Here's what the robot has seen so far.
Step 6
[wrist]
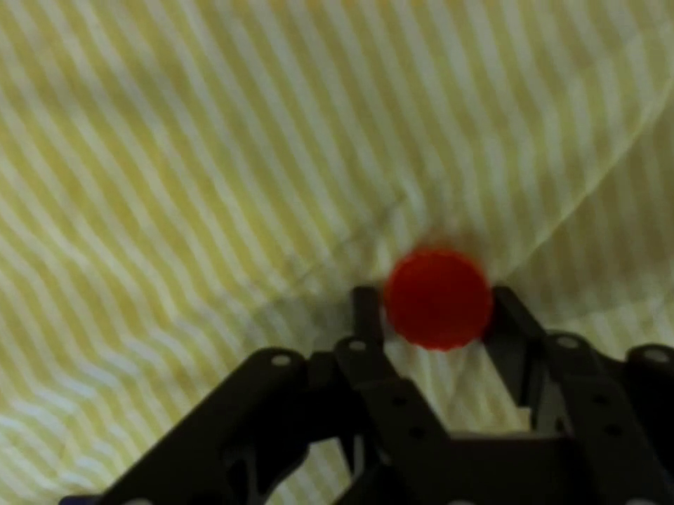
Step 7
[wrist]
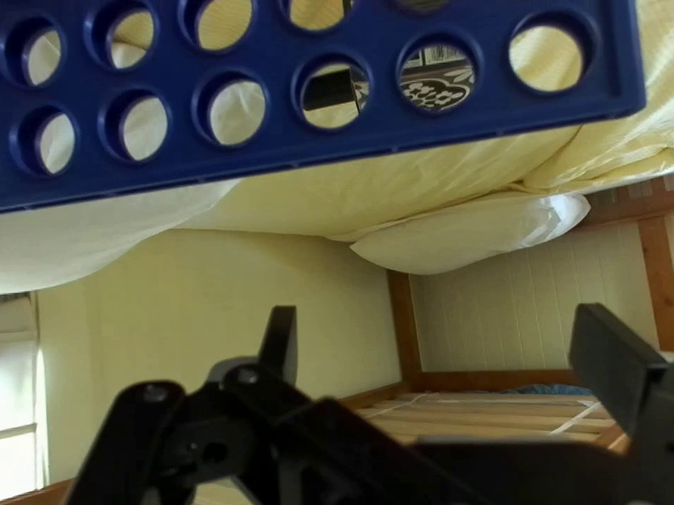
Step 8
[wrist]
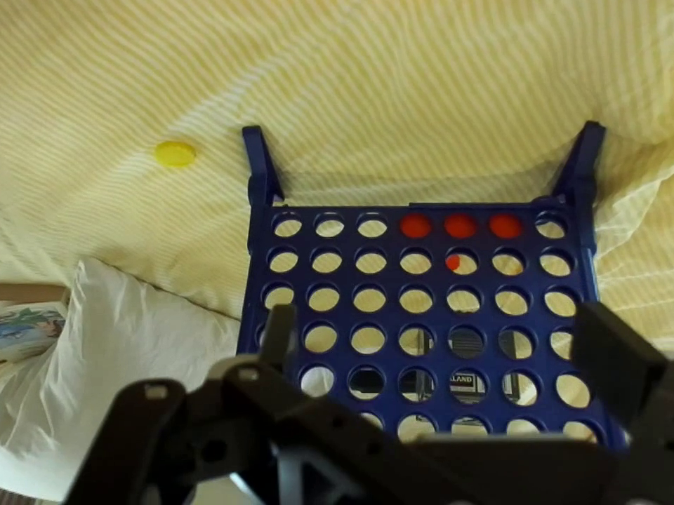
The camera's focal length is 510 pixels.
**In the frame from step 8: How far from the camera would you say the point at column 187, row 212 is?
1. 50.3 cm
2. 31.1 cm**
1

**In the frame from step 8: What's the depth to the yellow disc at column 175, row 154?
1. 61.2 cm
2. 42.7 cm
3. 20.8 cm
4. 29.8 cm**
2

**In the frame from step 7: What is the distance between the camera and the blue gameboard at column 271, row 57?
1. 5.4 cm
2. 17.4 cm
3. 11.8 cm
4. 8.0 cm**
2

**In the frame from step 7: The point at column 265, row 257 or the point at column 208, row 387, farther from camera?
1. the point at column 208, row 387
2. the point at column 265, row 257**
2

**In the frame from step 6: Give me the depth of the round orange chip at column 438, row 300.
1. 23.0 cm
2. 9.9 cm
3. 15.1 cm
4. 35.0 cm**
3

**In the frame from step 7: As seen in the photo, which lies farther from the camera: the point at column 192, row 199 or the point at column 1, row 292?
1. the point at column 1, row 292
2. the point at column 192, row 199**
1

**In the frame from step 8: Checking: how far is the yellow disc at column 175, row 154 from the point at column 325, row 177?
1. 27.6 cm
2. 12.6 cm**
2

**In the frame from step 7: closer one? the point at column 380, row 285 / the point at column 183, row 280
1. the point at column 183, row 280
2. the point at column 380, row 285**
1

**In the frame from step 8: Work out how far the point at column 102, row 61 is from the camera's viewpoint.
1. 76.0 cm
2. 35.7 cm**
2

